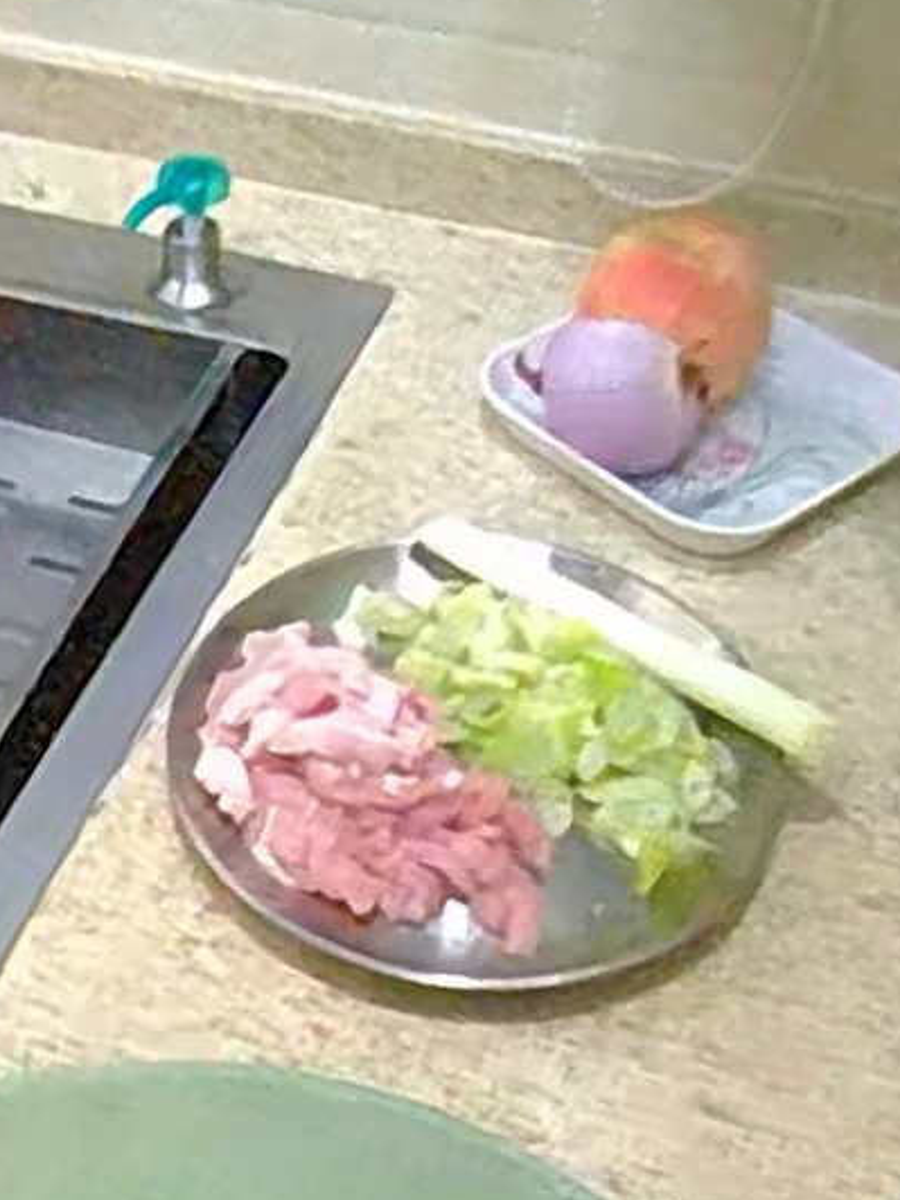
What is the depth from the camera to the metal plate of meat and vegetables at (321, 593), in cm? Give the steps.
Edge pixels: (165, 773), (798, 777)
Real size parallel to the image plane ~ 20.7 cm
Apparent size = sqrt((798 - 165)**2 + (777 - 773)**2) = 633 px
Focal length ~ 1620 px
Depth = focal length * real size / apparent size = 1620 * 20.7 / 633 = 53.0 cm
